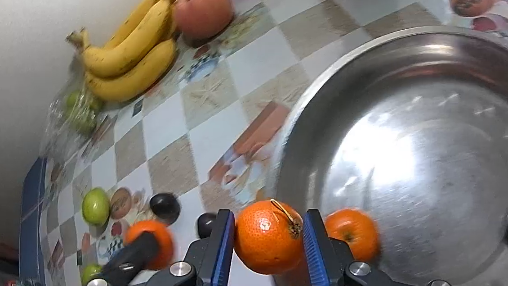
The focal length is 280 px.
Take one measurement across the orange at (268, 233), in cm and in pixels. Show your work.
Real span ≈ 3.6 cm
Opposite edges: (268, 199), (268, 274)
Apparent span = 274 - 199 = 75 px
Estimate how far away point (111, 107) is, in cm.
40.1
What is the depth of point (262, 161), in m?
0.23
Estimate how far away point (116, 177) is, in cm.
32.5
